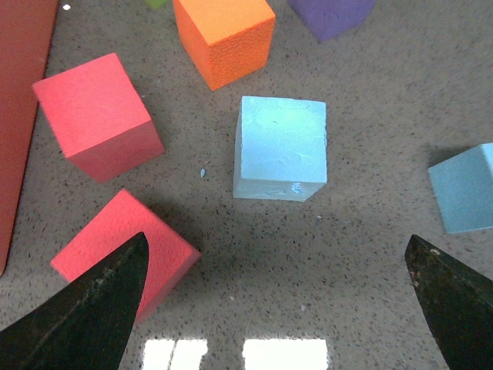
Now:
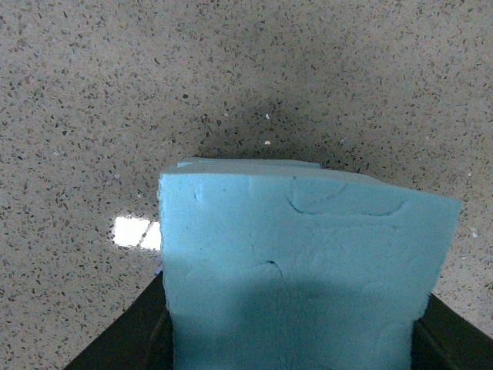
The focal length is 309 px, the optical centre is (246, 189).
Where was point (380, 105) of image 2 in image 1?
out of view
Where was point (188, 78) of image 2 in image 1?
[411, 122]
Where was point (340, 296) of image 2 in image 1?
moved
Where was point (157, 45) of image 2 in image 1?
[389, 107]
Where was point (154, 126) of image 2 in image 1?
[401, 152]
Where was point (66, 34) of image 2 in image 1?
[340, 108]
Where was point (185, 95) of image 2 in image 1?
[413, 132]
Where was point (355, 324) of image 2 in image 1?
moved
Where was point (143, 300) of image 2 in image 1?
on the gripper
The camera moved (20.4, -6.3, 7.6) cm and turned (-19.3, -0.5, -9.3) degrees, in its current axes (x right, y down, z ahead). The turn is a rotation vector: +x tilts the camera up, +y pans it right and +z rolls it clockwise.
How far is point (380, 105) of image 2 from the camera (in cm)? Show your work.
Match in image 1: out of view, so can't triangulate
Depth ≈ 18.6 cm
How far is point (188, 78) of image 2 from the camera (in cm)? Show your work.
Match in image 1: (411, 122)
Lens distortion: small
With the camera's turn undone = (411, 122) rotated by (19.3, 0.5, 9.3) degrees = (455, 33)
Parallax in x = 455 - 188 = 267 px
Pixels from centre = 455 - 246 = 209 px
Depth = (focal length × move right - pixels from centre × move ahead) / parallax = (309 × 20.4 - 209 × 7.6) / 267 = (6303.6 - 1588.4) / 267 = 4715.2 / 267 = 17.7 cm
